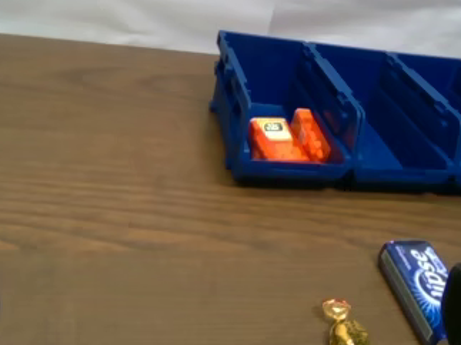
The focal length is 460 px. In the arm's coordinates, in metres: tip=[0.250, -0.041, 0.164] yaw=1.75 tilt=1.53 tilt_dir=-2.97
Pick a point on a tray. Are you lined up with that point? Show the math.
Tray: at (434, 170)
Going straight down, the gripper lands: below the image
Offset right in the image ~ 0.208 m
Offset up in the image ~ 0.281 m
Image right, in the arm's axes = (cos(yaw), sin(yaw)) = (cos(1.75), sin(1.75)) = (-0.178, 0.984)
Image up, in the arm's axes = (-sin(yaw), cos(yaw)) = (-0.984, -0.178)
Move = offset right * image right + offset up * image up = 0.208 * (-0.178, 0.984) + 0.281 * (-0.984, -0.178) = (-0.314, 0.155) m
Target = tip + move = (0.250, -0.041) + (-0.314, 0.155) = (-0.064, 0.114) m
Length of the move = sqrt((-0.314)**2 + 0.155**2) = 0.350 m
Lined up (within 0.02 m)? 0.350 >= 0.02, so no
